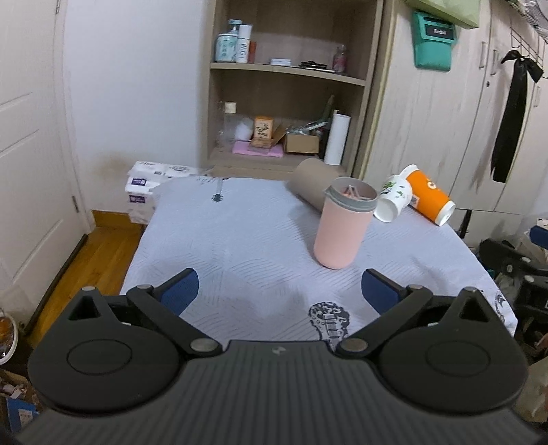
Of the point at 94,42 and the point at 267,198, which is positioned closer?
the point at 267,198

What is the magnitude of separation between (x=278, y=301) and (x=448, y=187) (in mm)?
825

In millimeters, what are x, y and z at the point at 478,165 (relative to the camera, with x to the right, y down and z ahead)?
(764, -172, 727)

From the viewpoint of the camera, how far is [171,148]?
108.1cm

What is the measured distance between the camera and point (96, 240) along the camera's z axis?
1.20 metres

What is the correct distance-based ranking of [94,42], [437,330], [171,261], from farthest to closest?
[94,42] → [171,261] → [437,330]

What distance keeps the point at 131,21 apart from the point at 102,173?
0.78m

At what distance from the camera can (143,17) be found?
73.1 cm

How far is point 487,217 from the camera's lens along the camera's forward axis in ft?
2.90

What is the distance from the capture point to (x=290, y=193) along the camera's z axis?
0.49 metres

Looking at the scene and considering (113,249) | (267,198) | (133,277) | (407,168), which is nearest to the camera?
(133,277)

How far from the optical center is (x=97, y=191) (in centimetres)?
116.4

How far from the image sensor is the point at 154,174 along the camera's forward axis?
900mm

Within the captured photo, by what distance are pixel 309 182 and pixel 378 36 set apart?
545 mm

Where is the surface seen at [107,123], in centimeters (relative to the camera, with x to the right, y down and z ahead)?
(-80.9, -41.8, 97.2)

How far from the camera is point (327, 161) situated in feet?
2.84

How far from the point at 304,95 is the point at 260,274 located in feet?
2.69

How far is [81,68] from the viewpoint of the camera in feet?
2.57

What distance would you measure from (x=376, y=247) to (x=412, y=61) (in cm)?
55.5

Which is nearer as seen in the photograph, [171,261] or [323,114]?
[171,261]

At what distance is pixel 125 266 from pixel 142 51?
3.331 ft

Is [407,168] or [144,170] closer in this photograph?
[407,168]

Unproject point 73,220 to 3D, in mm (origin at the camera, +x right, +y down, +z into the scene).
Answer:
(-1105, 54, 1066)
